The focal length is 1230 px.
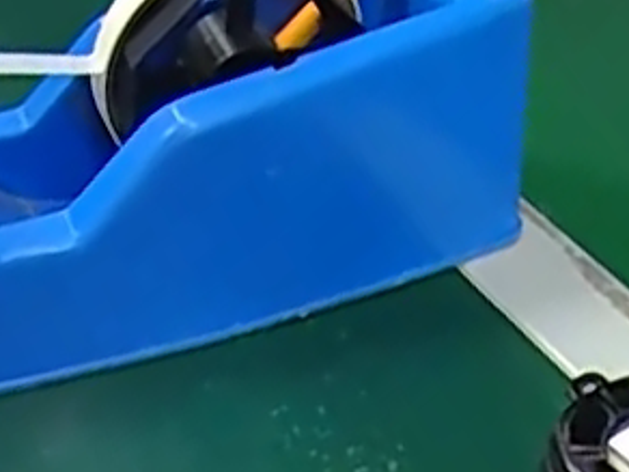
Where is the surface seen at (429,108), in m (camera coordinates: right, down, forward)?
(0.034, -0.037, 0.366)

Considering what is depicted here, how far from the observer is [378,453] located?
0.347 meters

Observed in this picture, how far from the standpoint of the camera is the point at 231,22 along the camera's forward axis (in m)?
0.354

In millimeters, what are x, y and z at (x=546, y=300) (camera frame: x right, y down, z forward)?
(72, 20, 397)

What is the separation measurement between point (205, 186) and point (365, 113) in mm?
51

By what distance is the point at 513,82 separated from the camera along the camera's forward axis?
37.6 centimetres

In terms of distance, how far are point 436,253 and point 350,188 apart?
44 mm

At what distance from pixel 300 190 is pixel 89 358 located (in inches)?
3.12

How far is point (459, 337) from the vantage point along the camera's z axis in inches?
15.07

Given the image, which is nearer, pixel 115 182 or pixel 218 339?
pixel 115 182

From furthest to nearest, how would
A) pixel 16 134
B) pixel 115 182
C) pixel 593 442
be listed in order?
pixel 16 134 → pixel 115 182 → pixel 593 442

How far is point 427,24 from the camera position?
351 millimetres

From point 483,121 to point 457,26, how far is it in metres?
0.037

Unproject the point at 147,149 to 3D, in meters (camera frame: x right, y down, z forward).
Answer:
(-0.046, -0.024, 0.332)

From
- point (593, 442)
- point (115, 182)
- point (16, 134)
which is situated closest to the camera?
point (593, 442)

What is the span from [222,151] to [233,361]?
68 mm

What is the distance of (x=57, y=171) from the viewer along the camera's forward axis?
0.377 m

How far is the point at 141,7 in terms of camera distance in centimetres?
34.0

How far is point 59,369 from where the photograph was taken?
35.6 centimetres

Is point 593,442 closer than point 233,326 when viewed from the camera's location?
Yes

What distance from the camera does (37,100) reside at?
0.373 meters

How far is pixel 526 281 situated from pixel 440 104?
7.3 cm
